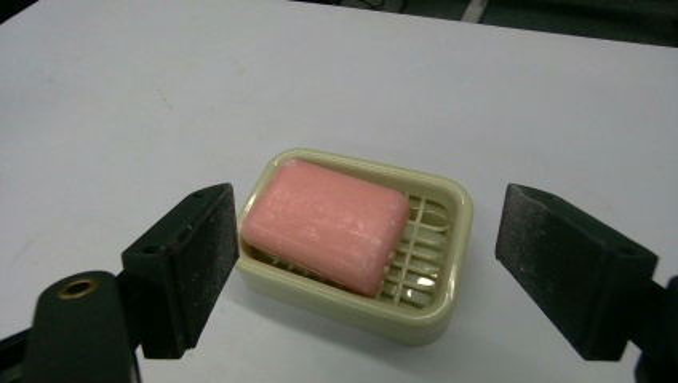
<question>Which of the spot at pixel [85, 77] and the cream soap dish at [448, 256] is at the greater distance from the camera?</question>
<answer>spot at pixel [85, 77]</answer>
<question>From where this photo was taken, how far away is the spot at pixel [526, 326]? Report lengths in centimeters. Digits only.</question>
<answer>17.6</answer>
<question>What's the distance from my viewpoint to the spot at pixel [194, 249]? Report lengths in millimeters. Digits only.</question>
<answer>73</answer>
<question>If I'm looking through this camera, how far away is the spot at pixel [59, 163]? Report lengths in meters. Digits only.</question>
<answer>0.284</answer>
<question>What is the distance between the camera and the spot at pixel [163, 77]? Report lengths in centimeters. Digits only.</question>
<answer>33.3</answer>
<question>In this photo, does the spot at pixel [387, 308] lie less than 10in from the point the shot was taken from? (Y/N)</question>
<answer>Y</answer>
